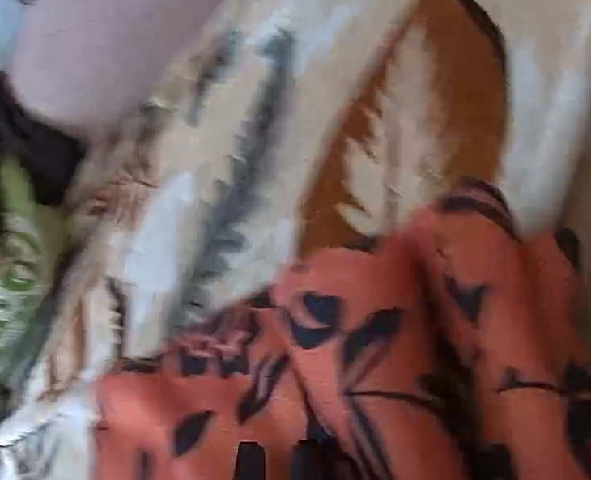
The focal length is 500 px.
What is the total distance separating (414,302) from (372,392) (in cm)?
2.4

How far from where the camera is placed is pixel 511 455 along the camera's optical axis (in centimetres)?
8.5

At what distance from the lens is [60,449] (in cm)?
40.7

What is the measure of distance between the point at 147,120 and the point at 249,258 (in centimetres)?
27.8

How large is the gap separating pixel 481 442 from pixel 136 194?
415 mm

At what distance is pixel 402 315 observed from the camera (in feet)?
0.36

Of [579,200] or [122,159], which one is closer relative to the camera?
[579,200]

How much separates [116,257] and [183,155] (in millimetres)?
116

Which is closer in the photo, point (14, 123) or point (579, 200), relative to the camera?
point (579, 200)

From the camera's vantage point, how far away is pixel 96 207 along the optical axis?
1.721ft

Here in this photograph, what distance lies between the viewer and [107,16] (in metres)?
0.43

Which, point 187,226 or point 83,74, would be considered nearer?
point 187,226

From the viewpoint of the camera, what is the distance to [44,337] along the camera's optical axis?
54.2 cm

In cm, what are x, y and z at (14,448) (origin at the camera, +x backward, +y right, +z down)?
(-54.4, -37.8, 26.5)

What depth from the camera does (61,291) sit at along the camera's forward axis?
54.7cm

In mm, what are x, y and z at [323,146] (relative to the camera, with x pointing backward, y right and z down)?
(-249, 14, -47)

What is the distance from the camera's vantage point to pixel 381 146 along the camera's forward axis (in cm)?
21.8

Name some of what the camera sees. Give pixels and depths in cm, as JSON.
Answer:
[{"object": "garment", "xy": [426, 367], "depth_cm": 10.2}]
